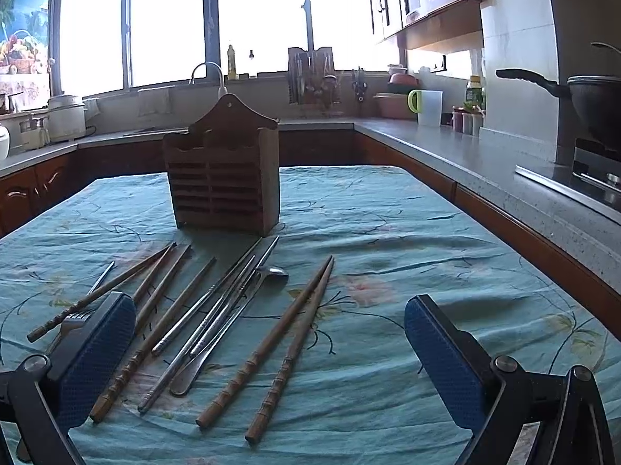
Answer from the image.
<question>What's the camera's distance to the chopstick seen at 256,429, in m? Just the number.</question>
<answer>0.147</answer>
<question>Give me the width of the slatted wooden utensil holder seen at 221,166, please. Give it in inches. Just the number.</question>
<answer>6.1</answer>
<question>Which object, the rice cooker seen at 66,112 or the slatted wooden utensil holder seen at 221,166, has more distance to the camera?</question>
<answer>rice cooker</answer>
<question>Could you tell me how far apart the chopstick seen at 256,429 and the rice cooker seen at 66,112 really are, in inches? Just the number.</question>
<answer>82.9</answer>
